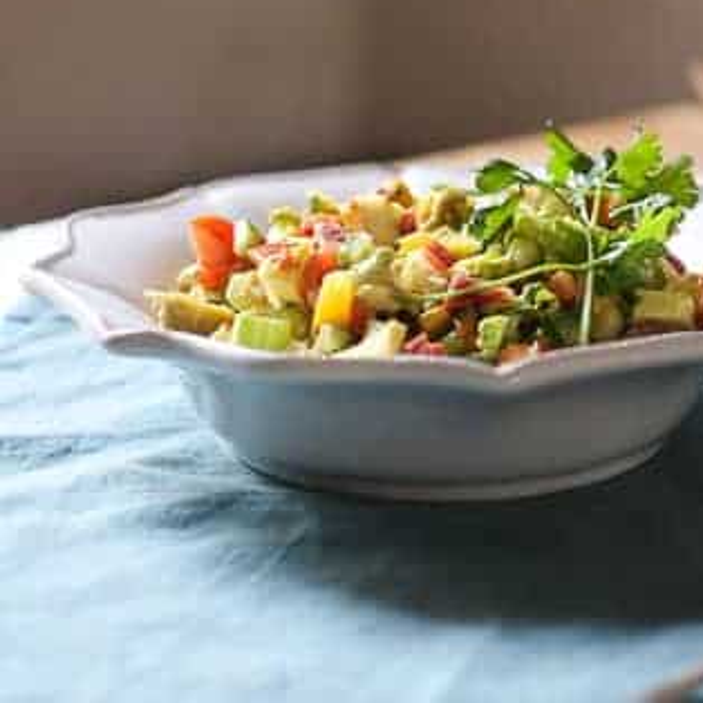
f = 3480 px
estimated width of the diced red tomato @ column 213, row 249: 1.2cm.
lens-to-diced red tomato @ column 213, row 249 distance: 98.9cm.
dist the diced red tomato @ column 213, row 249 to the white ceramic bowl @ column 433, row 395: 11.7cm.
length (the diced red tomato @ column 213, row 249): 2.1cm.
the white ceramic bowl @ column 433, row 395 range from camera: 89.9cm.
